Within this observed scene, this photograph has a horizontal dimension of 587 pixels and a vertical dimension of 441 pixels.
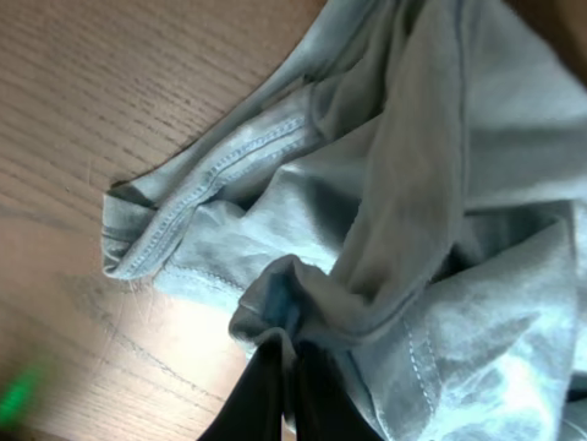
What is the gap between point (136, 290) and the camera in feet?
0.603

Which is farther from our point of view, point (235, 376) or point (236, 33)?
point (235, 376)

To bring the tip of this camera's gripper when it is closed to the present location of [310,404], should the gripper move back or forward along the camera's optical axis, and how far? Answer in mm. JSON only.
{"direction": "back", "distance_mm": 29}

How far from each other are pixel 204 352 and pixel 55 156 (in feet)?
0.376

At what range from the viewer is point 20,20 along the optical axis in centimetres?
12.9

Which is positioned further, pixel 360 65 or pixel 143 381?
pixel 143 381

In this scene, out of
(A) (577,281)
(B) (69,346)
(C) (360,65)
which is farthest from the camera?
(B) (69,346)

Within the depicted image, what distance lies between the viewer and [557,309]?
0.147 metres

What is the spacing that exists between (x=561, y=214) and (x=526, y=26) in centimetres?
6.8

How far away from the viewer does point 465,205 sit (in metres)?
0.138

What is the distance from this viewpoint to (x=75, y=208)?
0.536 ft

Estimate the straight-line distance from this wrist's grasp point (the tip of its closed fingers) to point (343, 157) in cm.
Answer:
7.0

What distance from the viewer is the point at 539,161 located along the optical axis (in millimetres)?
136

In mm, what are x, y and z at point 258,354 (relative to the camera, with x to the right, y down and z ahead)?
(-8, 29, 85)

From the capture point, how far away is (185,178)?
0.153 m

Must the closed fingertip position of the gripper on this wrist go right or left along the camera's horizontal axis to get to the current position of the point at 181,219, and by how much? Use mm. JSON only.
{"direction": "left", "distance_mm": 39}

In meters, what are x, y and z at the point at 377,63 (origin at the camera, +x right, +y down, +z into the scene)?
(0.026, -0.049, 0.125)

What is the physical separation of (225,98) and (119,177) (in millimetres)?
54

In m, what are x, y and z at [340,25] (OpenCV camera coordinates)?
(0.015, -0.062, 0.125)

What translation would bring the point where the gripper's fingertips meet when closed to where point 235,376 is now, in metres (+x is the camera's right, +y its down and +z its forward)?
(-0.029, 0.049, 0.115)

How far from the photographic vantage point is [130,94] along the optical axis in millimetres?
139

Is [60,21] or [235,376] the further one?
[235,376]

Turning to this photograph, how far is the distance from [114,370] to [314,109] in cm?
17.6

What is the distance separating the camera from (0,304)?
192 millimetres

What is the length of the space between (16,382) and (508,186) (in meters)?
0.268

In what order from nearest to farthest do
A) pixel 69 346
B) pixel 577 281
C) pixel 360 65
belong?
pixel 360 65 < pixel 577 281 < pixel 69 346

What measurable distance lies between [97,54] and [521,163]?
0.491ft
